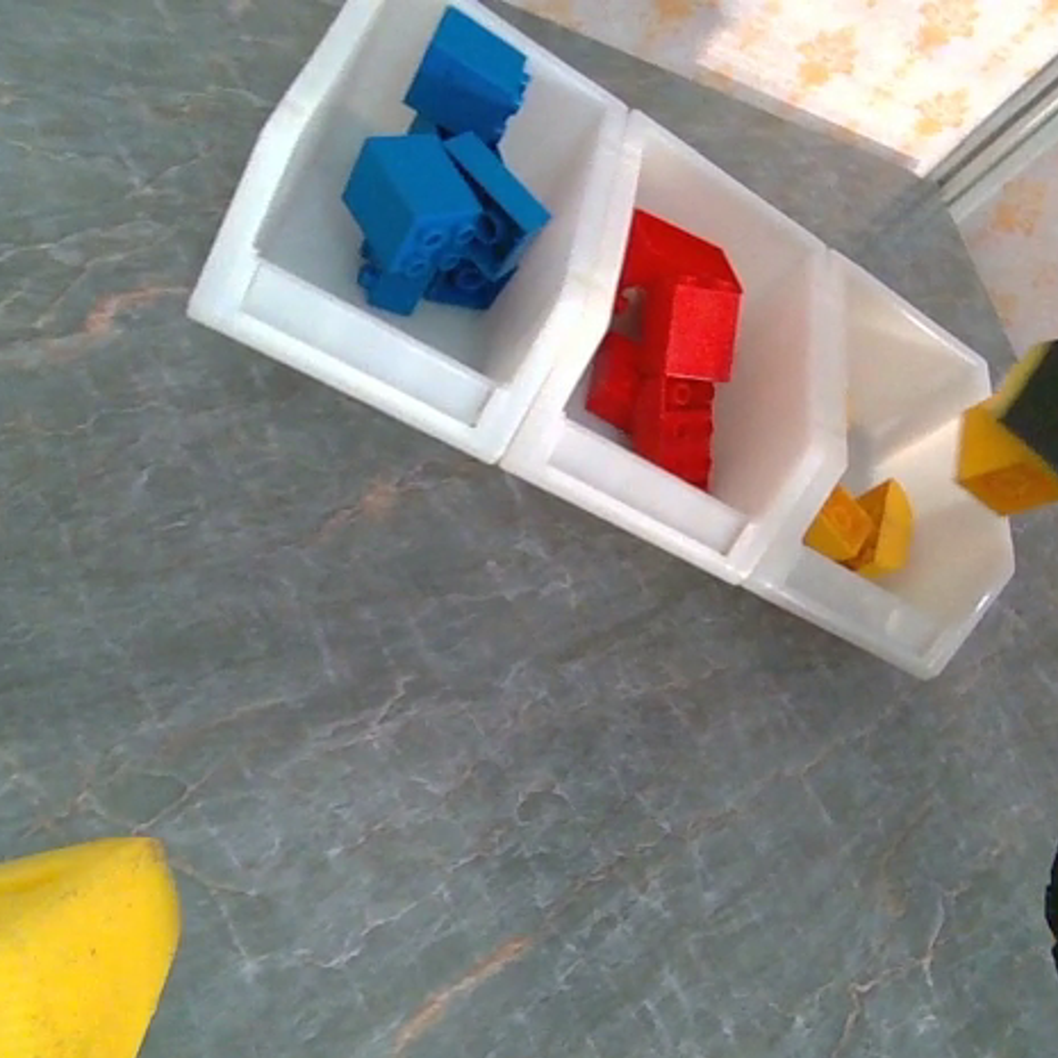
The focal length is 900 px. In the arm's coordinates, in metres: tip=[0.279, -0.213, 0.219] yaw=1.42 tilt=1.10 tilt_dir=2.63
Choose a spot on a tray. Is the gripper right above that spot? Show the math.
Tray: at (367, 342)
Spot straight below the gripper: (183, 999)
Offset right in the picture ≈ 0.007 m
Offset up in the picture ≈ 0.207 m
Picture right, in the arm's axes = (cos(yaw), sin(yaw)) = (cos(1.42), sin(1.42)) = (0.150, 0.989)
Picture up, in the arm's axes = (-sin(yaw), cos(yaw)) = (-0.989, 0.150)
Move = offset right × picture right + offset up × picture up = 0.007 × (0.150, 0.989) + 0.207 × (-0.989, 0.150) = (-0.204, 0.038) m
New position = tip + move = (0.279, -0.213) + (-0.204, 0.038) = (0.075, -0.175) m
Distance to move = √((-0.204)² + 0.038²) = 0.208 m
Lined up (within 0.02 m)? 0.208 ≥ 0.02, so no
